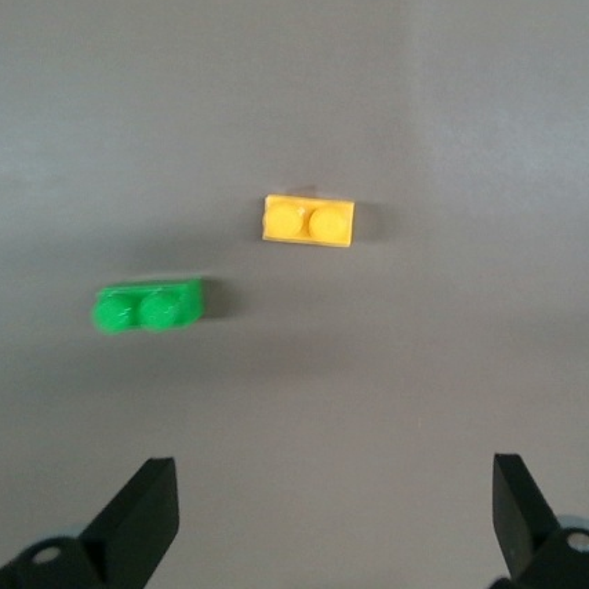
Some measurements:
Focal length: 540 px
Compute the real length of the block located at (x=291, y=220).
Answer:
roughly 6.1 cm
Not the length, the width: how wide is the block located at (x=291, y=220)?
Answer:
roughly 3.1 cm
